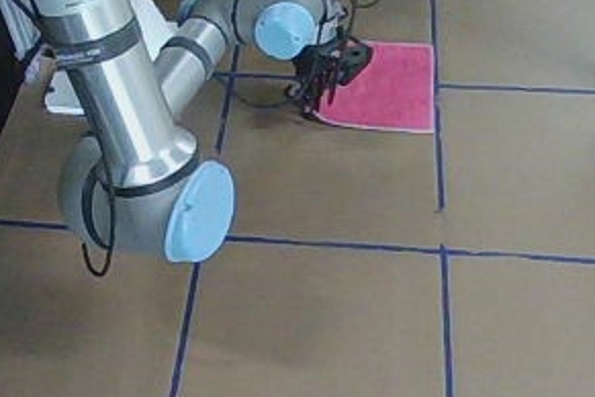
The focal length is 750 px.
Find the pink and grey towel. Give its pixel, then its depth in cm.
(393, 89), 144.8 cm
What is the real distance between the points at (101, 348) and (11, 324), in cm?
15.0
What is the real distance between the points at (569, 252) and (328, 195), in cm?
41.3
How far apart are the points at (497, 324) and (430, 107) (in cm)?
47.5
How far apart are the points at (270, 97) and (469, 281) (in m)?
0.534
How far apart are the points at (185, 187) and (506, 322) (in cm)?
58.6
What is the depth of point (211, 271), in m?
1.213
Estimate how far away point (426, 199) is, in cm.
130.1
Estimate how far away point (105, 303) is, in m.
1.180
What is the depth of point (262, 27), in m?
1.071
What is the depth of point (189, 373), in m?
1.110
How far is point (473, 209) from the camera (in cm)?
128.8
